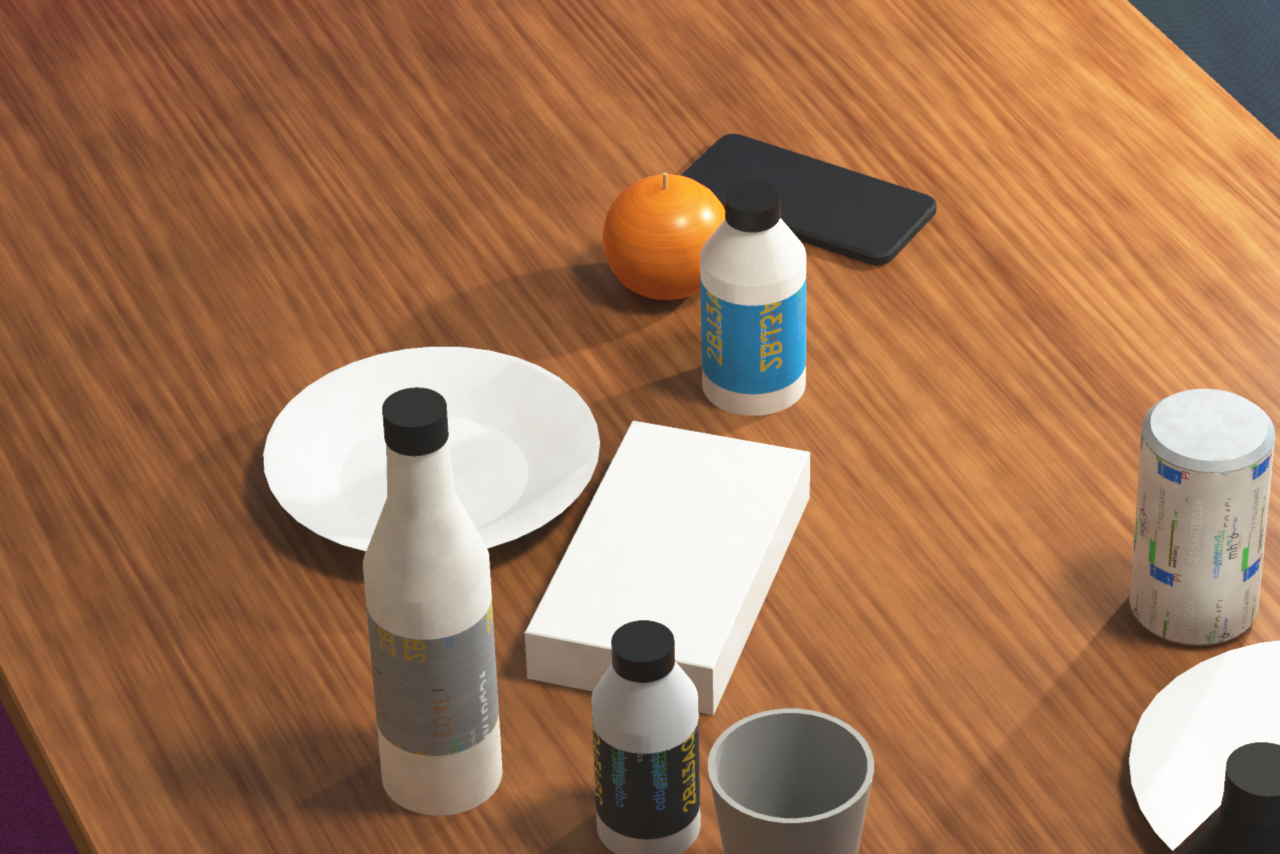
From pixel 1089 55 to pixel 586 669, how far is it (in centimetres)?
65.8

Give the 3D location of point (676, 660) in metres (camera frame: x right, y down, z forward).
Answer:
(0.018, 0.117, 1.952)

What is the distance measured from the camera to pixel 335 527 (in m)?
2.066

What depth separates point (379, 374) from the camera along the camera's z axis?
216.6cm

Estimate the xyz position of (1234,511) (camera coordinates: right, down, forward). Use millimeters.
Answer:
(296, 42, 1941)

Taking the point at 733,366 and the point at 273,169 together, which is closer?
the point at 733,366

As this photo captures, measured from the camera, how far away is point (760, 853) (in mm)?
1796

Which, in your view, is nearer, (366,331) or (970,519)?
(970,519)

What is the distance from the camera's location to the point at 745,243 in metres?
2.101

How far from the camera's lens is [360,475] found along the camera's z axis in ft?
6.951

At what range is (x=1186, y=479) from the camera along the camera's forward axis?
1930mm

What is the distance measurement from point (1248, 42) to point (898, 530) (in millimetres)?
932

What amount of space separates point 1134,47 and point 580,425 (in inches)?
20.61

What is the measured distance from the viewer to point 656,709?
6.015ft

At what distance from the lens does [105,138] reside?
2389mm

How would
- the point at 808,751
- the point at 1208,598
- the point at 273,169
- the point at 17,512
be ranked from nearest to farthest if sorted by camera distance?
the point at 808,751, the point at 1208,598, the point at 17,512, the point at 273,169

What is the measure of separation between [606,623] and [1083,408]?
0.337 m
